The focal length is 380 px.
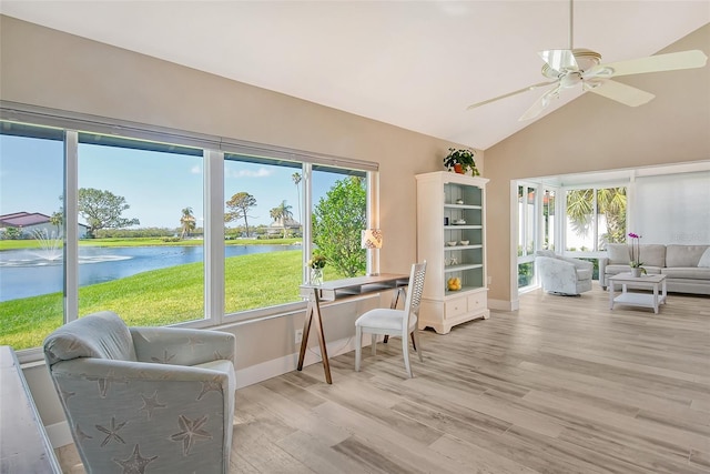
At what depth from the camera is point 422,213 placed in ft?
15.7

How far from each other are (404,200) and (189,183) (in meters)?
2.54

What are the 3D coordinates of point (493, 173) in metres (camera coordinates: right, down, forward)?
(2.16, -0.99, 5.92)

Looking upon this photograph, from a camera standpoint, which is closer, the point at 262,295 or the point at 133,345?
the point at 133,345

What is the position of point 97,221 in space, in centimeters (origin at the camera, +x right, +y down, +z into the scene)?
(-174, -10, 255)

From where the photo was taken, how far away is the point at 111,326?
2.03 meters

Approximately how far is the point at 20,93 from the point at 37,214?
695 millimetres

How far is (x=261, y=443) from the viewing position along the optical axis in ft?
7.38

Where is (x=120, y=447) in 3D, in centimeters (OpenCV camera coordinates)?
(-96, 87, 156)

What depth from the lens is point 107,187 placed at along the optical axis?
260 centimetres

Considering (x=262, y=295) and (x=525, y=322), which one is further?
(x=525, y=322)

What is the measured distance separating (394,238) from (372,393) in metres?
2.03

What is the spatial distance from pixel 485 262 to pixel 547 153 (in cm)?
179

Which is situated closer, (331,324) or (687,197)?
(331,324)

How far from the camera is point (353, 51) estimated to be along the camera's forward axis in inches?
123

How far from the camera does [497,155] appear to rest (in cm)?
586

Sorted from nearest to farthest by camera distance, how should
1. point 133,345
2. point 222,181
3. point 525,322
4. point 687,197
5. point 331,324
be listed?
point 133,345 < point 222,181 < point 331,324 < point 525,322 < point 687,197

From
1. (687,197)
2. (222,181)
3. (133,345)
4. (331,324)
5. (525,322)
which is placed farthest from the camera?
(687,197)

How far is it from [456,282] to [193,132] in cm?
362

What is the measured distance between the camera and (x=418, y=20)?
2988mm

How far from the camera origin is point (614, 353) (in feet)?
12.5

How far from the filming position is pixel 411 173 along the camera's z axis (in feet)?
15.6

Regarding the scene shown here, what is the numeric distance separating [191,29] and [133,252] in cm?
158
